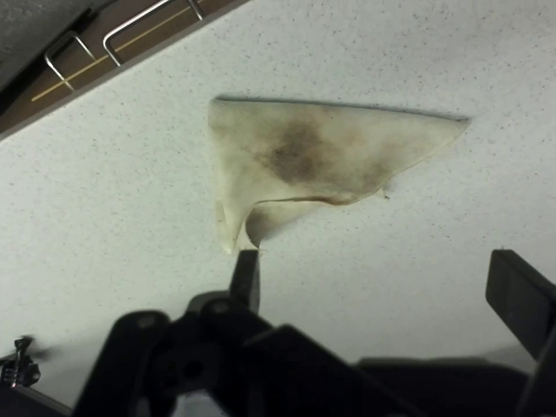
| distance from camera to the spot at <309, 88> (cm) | 34.9 |
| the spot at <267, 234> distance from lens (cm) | 45.5 |
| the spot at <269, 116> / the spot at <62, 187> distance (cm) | 21.6 |
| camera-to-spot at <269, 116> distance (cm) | 34.4 |
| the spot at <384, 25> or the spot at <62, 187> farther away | spot at <62, 187> |
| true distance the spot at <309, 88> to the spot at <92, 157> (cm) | 20.5 |
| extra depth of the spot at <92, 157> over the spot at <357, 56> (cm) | 5.8 |
